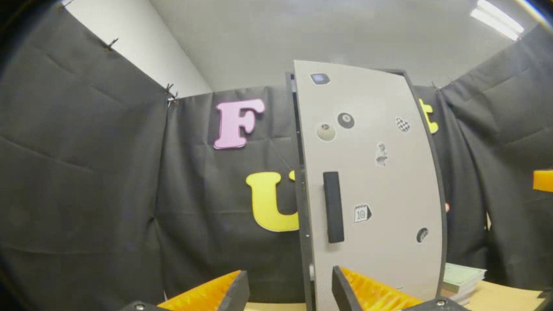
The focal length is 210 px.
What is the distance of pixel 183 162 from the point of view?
42.72 inches

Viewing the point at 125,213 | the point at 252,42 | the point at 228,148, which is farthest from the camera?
the point at 252,42

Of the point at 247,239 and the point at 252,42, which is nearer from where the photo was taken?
the point at 247,239

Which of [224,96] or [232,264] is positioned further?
[224,96]

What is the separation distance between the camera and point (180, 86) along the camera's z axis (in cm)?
211.6

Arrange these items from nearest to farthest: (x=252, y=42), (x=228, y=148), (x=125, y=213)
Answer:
(x=125, y=213)
(x=228, y=148)
(x=252, y=42)

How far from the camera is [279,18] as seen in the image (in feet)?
6.057

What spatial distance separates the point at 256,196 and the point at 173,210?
1.481 feet

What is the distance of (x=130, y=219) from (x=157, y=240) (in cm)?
20.1

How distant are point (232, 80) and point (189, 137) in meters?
2.142

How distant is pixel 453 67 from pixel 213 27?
10.412 feet

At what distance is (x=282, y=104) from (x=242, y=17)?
1552 mm

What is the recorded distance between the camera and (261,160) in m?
1.069

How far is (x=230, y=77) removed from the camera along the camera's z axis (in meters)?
2.894

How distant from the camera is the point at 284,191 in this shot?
0.982m

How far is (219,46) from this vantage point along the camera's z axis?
2245 millimetres

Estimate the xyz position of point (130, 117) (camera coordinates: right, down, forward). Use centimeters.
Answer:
(-79.2, -24.0, 92.1)

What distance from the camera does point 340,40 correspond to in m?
2.095

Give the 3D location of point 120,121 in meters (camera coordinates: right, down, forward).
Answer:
(-0.806, -0.211, 0.847)

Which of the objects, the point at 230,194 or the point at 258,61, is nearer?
the point at 230,194

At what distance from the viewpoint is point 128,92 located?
3.011 ft

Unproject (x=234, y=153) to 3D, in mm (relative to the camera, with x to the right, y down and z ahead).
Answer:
(-223, -15, 1100)

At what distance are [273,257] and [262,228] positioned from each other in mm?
172
